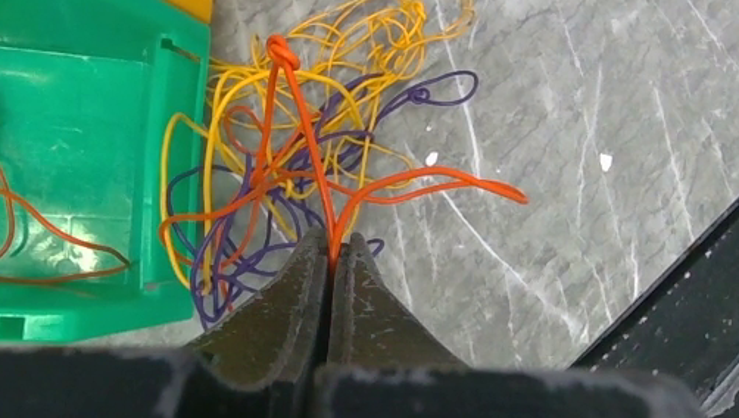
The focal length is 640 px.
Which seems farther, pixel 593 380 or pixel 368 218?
pixel 368 218

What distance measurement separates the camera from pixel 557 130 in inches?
13.70

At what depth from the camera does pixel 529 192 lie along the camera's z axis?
0.340 metres

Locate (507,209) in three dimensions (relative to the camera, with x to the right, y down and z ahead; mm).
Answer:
(72, 0, 336)

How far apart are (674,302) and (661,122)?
0.104 m

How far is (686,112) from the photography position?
0.378m

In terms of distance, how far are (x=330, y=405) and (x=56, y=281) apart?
0.258 meters

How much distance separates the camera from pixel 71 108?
26.7cm

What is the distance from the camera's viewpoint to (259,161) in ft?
0.945

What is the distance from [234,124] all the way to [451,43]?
0.401 ft

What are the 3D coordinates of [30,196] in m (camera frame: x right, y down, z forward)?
(-0.140, -0.005, 0.261)

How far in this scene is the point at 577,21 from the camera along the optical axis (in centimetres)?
35.6

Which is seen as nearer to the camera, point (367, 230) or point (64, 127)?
point (64, 127)

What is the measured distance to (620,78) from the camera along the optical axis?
363 millimetres

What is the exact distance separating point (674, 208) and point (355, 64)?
0.207 m

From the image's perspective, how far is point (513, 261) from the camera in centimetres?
33.5

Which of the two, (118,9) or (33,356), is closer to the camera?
(33,356)

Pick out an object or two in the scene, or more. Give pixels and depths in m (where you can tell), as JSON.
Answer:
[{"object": "orange wire", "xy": [298, 127]}, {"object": "green bin", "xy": [97, 91], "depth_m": 0.270}]
